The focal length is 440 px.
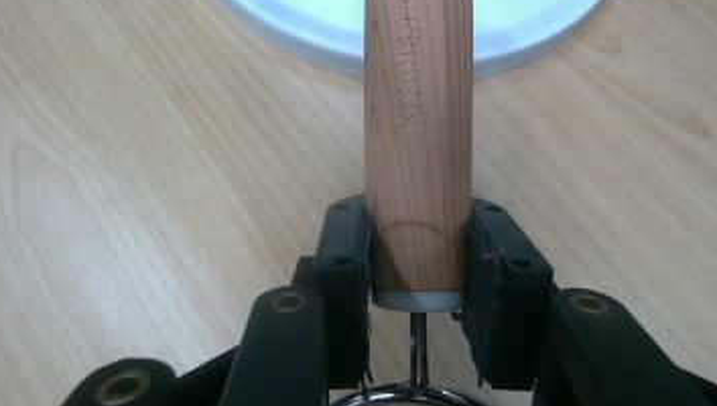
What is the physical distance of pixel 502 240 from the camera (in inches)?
3.31

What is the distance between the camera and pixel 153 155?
166 mm

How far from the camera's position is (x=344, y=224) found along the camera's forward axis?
9.2 centimetres

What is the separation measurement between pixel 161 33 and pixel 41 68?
0.05 metres

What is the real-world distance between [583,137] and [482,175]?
0.154 ft

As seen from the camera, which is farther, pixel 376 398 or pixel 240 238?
pixel 240 238

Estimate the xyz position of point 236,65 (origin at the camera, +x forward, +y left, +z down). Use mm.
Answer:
(180, 49, -55)

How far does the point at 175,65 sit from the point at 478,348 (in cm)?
15.8

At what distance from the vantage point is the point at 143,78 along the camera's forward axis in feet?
0.58

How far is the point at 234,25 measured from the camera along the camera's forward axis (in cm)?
18.7

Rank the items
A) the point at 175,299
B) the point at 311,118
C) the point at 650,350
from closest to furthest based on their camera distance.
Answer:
1. the point at 650,350
2. the point at 175,299
3. the point at 311,118

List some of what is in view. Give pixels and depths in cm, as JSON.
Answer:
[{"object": "wooden handle", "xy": [419, 124], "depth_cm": 9.3}]

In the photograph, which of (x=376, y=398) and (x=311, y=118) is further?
(x=311, y=118)

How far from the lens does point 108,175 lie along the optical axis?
0.16m

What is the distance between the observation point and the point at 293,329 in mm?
64

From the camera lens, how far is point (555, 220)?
0.17 meters

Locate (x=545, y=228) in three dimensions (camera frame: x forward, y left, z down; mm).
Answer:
(164, -70, 10)
